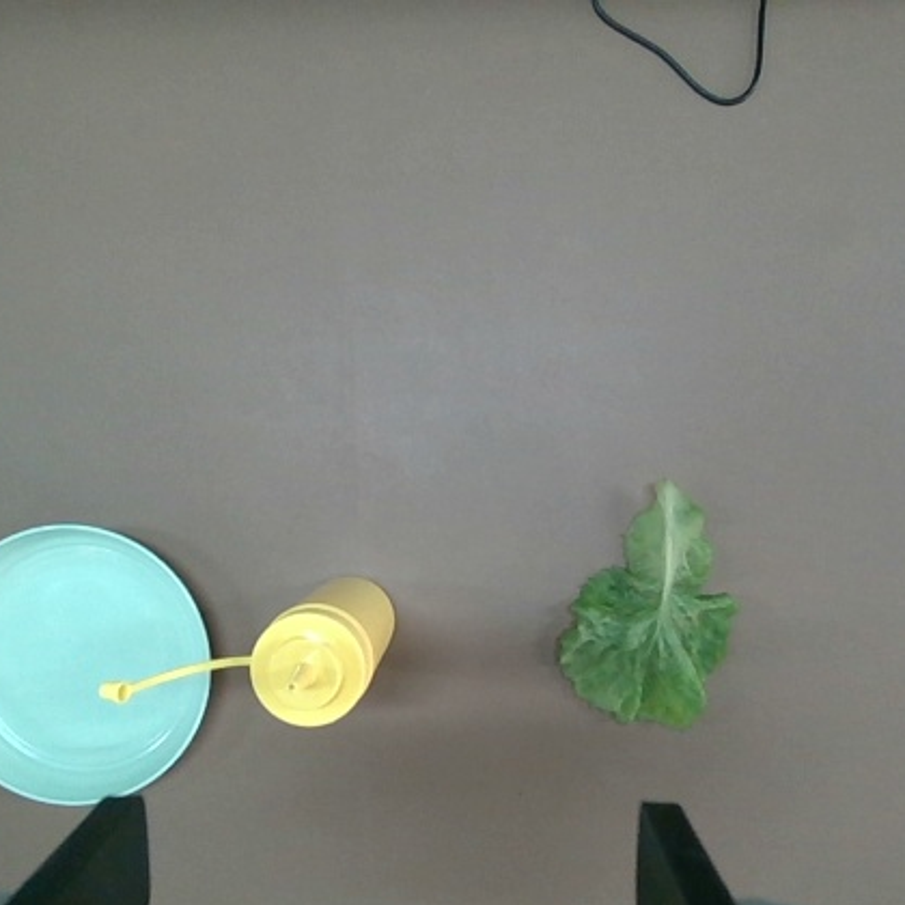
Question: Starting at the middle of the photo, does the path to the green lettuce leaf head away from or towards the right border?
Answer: towards

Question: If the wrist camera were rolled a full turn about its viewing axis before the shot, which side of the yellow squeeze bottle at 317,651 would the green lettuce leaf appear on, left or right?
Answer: right

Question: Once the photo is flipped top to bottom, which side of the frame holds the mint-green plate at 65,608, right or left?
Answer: left

